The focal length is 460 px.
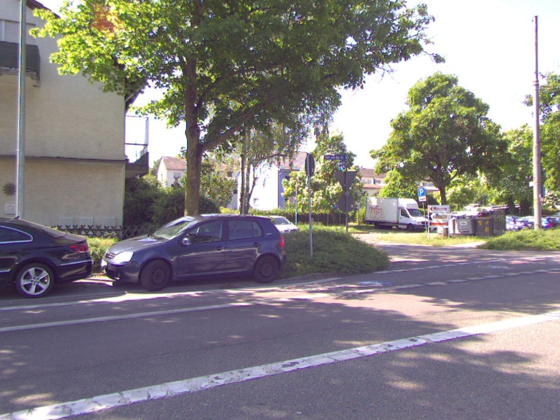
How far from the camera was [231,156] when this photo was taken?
74.8 ft

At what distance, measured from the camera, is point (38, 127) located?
16783 millimetres

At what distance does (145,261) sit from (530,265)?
10.2 meters

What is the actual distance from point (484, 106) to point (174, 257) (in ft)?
86.5

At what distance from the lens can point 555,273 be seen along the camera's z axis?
11.2m

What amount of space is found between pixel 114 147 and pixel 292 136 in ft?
24.8

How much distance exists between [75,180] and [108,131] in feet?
7.28

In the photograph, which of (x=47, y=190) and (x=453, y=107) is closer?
(x=47, y=190)

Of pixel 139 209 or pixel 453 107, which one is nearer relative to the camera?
pixel 139 209

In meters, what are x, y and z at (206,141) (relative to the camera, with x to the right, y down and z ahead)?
(-2.11, -1.88, 13.04)

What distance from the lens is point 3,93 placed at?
16.3 metres

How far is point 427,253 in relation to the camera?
56.6 ft

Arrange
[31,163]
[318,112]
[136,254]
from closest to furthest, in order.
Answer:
[136,254]
[31,163]
[318,112]

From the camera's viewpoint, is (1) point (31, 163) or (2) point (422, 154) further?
(2) point (422, 154)

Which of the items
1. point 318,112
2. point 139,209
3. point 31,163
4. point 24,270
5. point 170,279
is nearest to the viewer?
point 24,270

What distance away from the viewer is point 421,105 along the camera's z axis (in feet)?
87.1

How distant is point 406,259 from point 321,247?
3432 millimetres

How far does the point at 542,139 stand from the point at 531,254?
30.4ft

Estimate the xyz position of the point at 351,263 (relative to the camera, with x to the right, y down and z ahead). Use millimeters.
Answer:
(1898, 1360, 12469)

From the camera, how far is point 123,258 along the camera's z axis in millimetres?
9029

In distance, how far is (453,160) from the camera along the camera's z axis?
107 ft

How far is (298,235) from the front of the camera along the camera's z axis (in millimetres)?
14515

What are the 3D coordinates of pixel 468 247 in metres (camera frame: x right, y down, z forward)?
(7.81, 1.50, 19.72)
